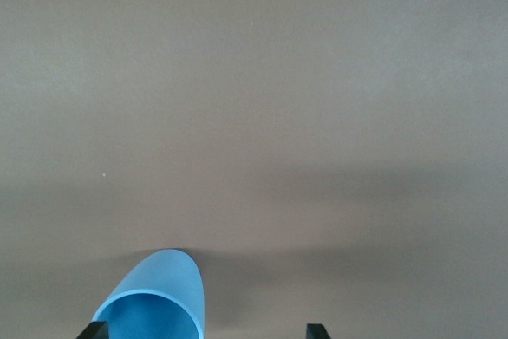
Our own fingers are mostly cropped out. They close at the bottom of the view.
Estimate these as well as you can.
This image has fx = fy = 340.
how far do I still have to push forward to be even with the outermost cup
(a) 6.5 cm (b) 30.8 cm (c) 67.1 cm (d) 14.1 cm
(d) 14.1 cm
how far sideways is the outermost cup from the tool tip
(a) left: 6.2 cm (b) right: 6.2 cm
(a) left: 6.2 cm
